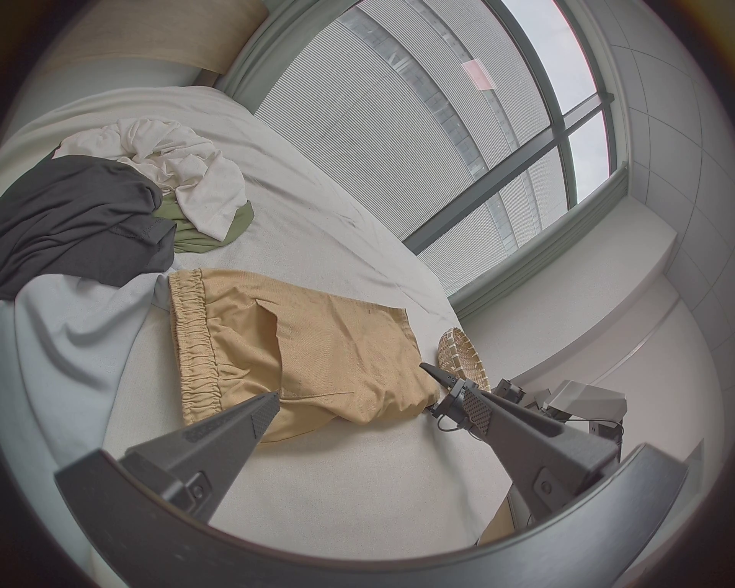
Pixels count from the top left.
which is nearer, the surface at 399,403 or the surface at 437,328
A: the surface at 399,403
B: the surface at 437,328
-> A: the surface at 399,403
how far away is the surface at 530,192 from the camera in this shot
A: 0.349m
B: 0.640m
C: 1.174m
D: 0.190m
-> C: 1.174m
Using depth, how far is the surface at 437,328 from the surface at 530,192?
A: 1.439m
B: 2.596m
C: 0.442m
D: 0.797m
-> A: 1.439m
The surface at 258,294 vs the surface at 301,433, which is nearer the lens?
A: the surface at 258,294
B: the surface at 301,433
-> B: the surface at 301,433
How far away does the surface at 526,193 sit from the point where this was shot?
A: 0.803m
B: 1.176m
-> B: 1.176m
